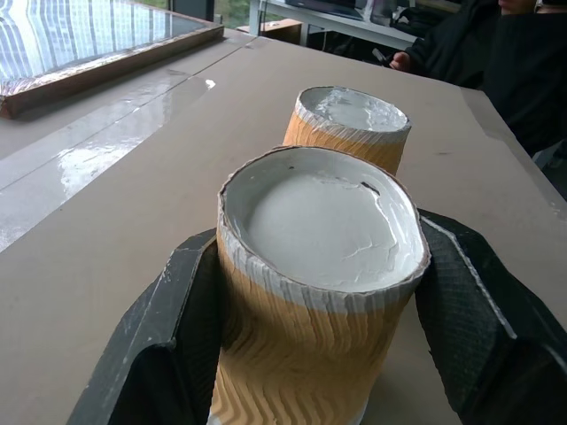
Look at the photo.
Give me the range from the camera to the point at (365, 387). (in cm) about 8.6 cm
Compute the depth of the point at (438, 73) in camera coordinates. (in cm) about 92.9 cm
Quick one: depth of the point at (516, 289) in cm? about 6.2 cm
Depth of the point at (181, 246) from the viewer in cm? about 8.5 cm
